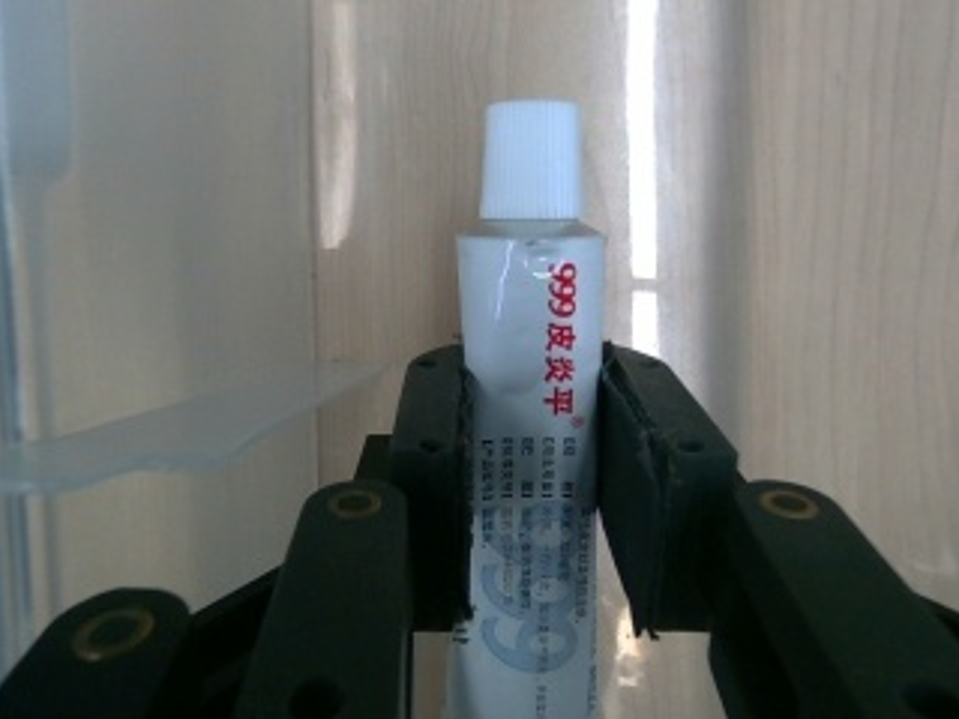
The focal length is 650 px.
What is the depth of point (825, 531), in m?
0.067
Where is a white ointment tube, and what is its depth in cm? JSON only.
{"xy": [531, 256], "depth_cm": 9.1}
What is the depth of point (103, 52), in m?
0.153
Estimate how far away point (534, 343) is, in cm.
9.3
